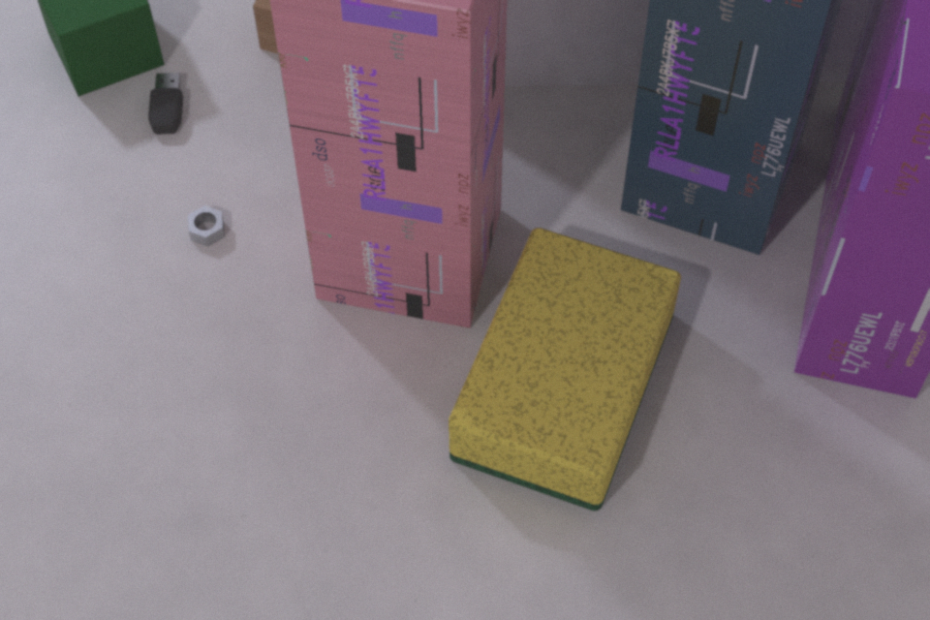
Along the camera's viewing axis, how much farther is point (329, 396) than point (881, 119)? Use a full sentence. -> Taking point (881, 119) as the reference, point (329, 396) is farther away by 14.5 cm.
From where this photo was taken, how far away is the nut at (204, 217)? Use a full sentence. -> In this image, the depth of the nut at (204, 217) is roughly 77.0 cm.
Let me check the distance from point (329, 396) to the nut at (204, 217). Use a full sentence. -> Taking depth into account, point (329, 396) and the nut at (204, 217) are 11.5 cm apart.
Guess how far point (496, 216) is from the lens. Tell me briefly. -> Point (496, 216) appears at a camera distance of 76.3 cm.
